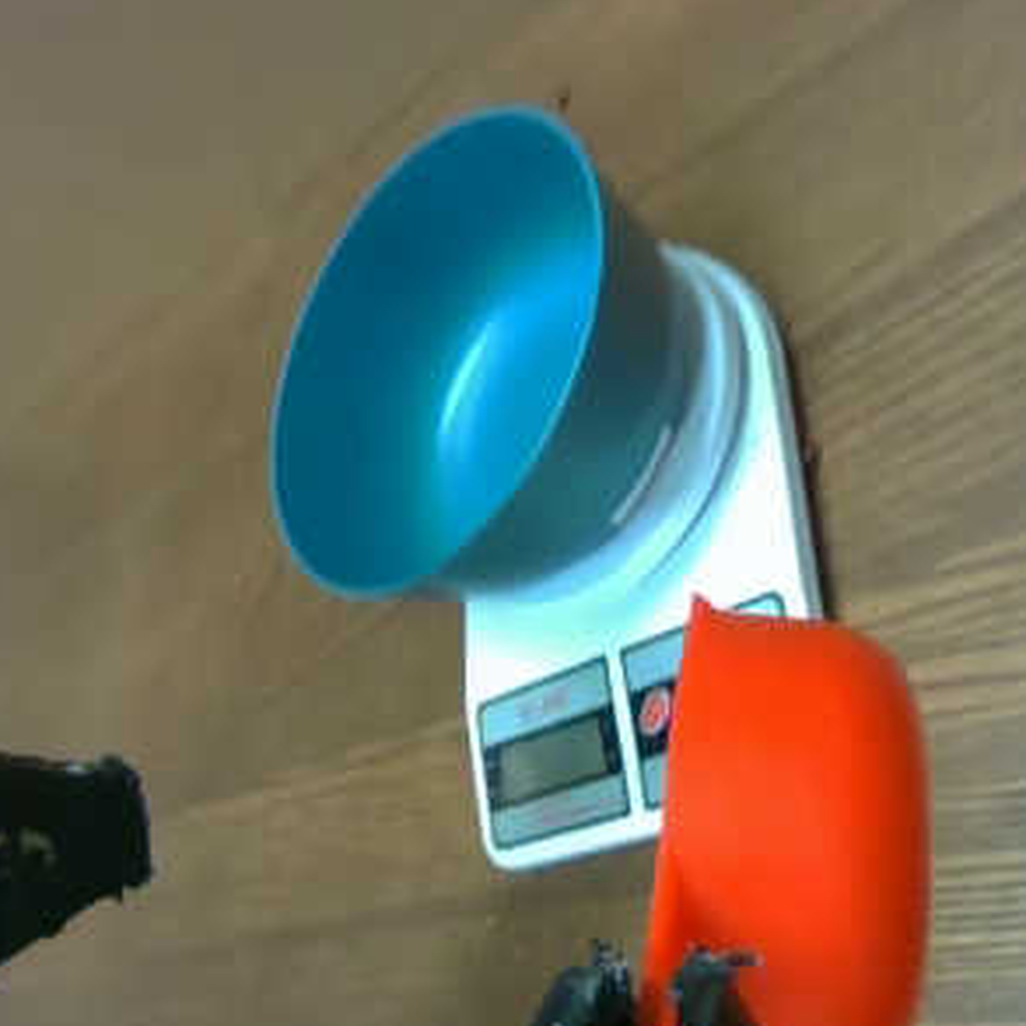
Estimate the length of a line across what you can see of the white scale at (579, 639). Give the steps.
Real size: about 20.3 cm
Edge pixels: (501, 862), (783, 357)
Apparent size = sqrt((783 - 501)^2 + (862 - 357)^2) = 578 px
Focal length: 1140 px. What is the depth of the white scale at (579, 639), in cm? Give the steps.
Depth = focal length * real size / apparent size = 1140 * 20.3 / 578 = 40.0 cm
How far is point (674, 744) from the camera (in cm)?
11.9
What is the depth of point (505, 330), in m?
0.436
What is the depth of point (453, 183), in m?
0.399
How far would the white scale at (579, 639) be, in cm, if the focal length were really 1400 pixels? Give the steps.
Depth = focal length * real size / apparent size = 1400 * 20.3 / 578 = 49.2 cm
